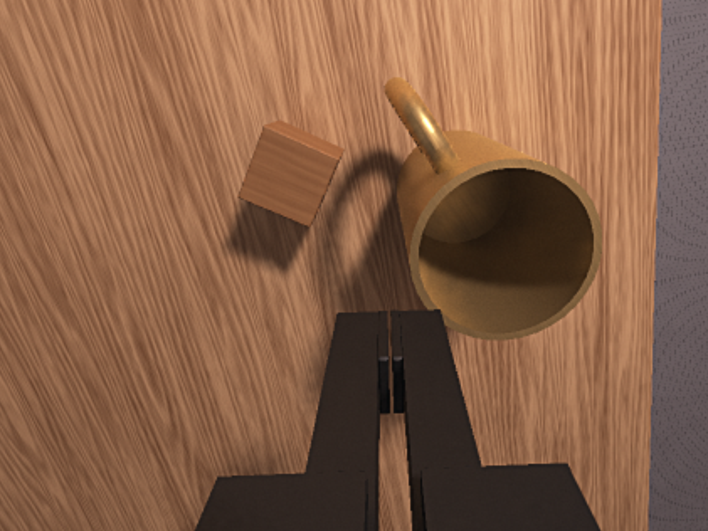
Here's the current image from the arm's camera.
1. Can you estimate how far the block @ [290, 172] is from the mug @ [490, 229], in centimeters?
~11.8 centimeters
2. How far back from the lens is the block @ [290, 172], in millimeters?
210 millimeters from the camera.
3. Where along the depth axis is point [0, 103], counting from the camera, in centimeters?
It's roughly 24.3 centimeters from the lens.
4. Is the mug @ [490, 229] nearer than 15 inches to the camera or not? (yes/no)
yes
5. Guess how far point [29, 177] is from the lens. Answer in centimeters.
25.7 centimeters from the camera.
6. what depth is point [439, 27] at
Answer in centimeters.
It's roughly 21.5 centimeters from the lens.
